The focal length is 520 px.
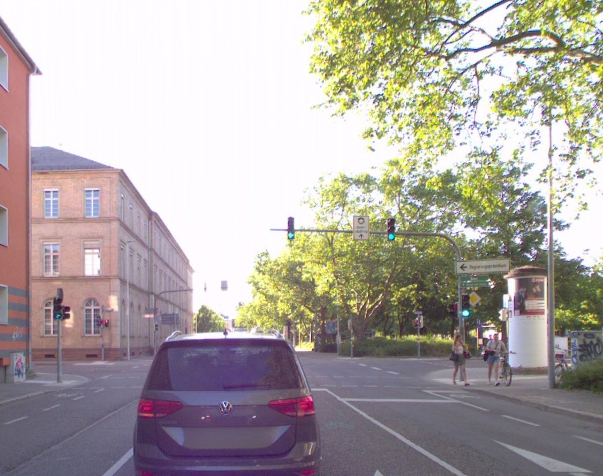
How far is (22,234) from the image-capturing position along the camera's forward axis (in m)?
18.9

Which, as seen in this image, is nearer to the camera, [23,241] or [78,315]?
[23,241]

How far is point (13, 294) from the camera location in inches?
691

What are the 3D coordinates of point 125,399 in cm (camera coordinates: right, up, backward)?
(-470, -415, -1278)

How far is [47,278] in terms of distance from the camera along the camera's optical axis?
115 feet

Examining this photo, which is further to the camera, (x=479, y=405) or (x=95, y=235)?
(x=95, y=235)

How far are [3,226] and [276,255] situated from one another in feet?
170

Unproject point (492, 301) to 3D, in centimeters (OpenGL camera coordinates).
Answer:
(1533, -542, -4538)

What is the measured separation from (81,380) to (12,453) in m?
13.3

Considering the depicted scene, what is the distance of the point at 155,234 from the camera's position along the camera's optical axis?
5014cm

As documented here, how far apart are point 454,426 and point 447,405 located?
11.0ft

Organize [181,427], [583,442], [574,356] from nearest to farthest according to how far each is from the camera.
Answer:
[181,427], [583,442], [574,356]

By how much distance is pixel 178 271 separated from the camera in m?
67.5

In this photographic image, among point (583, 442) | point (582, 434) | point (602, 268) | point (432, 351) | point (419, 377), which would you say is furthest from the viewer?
point (602, 268)

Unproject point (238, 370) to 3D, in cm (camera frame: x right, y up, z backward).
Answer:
(-57, -116, -446)

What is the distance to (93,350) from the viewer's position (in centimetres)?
3457

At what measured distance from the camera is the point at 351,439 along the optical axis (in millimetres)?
7626

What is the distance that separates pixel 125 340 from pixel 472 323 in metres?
56.8

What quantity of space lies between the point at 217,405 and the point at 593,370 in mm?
13093

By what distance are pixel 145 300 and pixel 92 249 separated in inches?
425

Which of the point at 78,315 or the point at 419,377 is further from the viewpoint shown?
the point at 78,315

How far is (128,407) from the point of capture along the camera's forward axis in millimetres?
11065

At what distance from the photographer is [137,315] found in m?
42.3
